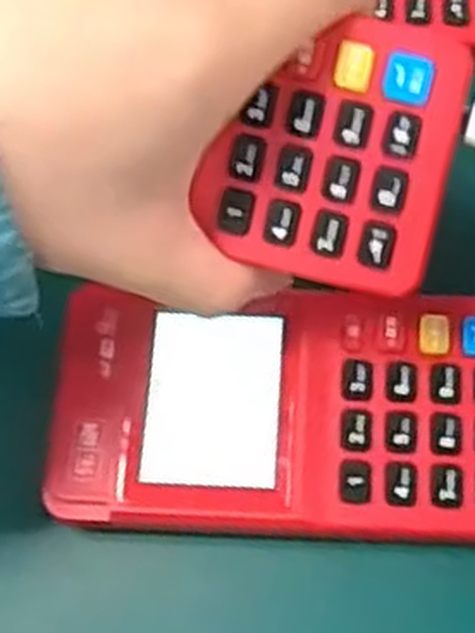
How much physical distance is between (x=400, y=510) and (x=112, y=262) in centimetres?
10.6

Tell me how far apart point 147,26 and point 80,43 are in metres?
0.015

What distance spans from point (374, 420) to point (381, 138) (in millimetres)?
82

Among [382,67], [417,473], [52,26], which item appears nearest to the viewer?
[52,26]

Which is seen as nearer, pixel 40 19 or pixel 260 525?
pixel 40 19

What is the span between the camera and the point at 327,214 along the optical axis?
10.89 inches

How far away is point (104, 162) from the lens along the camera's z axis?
245mm

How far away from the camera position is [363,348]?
31.5 cm

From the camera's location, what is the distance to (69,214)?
0.812ft

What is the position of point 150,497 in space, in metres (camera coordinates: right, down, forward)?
(-0.023, 0.049, 0.306)

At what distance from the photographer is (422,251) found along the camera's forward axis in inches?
10.78

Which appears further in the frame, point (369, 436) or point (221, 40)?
point (369, 436)

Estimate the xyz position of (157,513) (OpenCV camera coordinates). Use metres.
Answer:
(-0.022, 0.053, 0.307)

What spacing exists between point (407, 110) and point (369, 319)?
72 millimetres

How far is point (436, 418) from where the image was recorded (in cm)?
30.7

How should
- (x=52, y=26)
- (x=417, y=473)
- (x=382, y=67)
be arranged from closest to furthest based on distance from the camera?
(x=52, y=26)
(x=382, y=67)
(x=417, y=473)

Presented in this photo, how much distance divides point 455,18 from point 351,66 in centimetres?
10.0

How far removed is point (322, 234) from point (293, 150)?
0.075 feet

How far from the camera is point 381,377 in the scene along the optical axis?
312 mm

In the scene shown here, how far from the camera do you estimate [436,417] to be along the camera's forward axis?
30.7cm

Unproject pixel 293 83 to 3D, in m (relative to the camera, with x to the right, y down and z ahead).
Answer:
(0.014, -0.059, 0.273)

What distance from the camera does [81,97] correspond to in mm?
239
